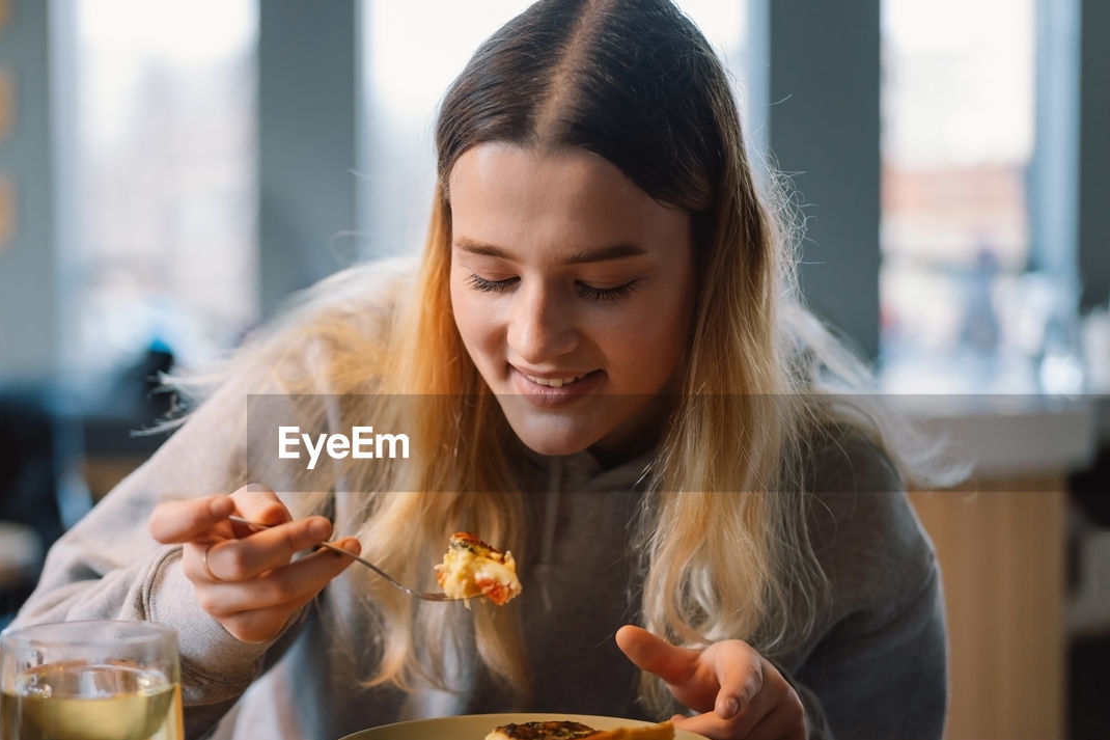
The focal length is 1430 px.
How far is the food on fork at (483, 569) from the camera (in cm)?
89.6
